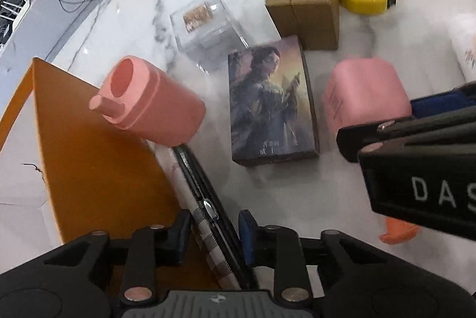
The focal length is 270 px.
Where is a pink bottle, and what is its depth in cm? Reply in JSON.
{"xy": [137, 98], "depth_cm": 16.7}
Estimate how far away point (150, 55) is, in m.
0.28
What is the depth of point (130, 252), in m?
0.08
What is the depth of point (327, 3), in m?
0.13
